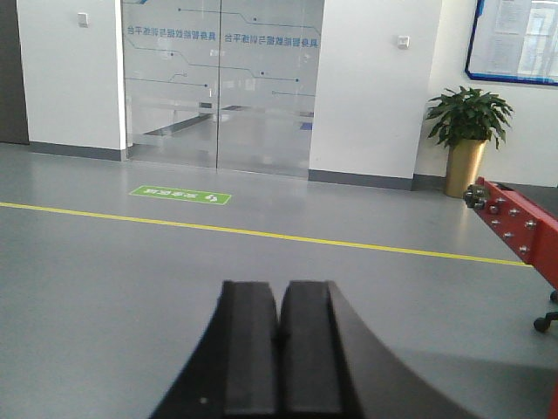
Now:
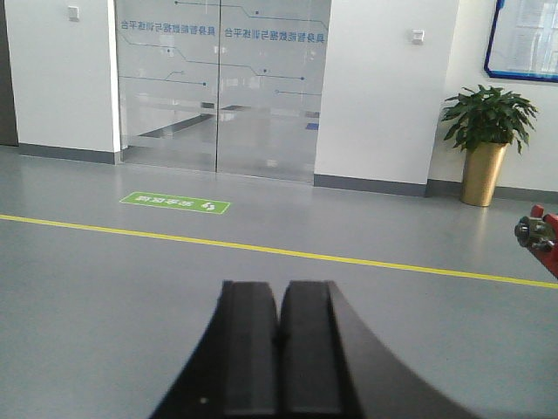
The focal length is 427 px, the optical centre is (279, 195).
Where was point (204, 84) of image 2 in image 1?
[205, 85]
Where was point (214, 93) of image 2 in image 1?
[215, 94]
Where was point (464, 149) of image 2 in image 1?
[447, 146]
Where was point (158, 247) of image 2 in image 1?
[168, 232]
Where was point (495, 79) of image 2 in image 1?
[475, 81]
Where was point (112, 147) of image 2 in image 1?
[118, 144]
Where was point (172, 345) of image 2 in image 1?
[188, 308]
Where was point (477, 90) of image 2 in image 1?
[458, 91]
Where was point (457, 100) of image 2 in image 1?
[440, 100]
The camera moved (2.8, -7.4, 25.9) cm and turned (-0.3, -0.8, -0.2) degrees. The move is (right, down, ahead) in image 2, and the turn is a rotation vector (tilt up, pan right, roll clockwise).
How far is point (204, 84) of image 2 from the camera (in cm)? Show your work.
Same point in image 1: (205, 85)
Lens distortion: small
Corrected for the turn = (205, 85) rotated by (0.3, 0.8, 0.2) degrees = (211, 83)
Shift in x = 211 - 204 = 7 px, too small to triangulate
Estimated depth ≈ 364.1 cm
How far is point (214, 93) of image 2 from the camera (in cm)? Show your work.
Same point in image 1: (215, 94)
Lens distortion: small
Corrected for the turn = (215, 94) rotated by (0.3, 0.8, 0.2) degrees = (221, 92)
Shift in x = 221 - 214 = 7 px, too small to triangulate
Estimated depth ≈ 364.8 cm
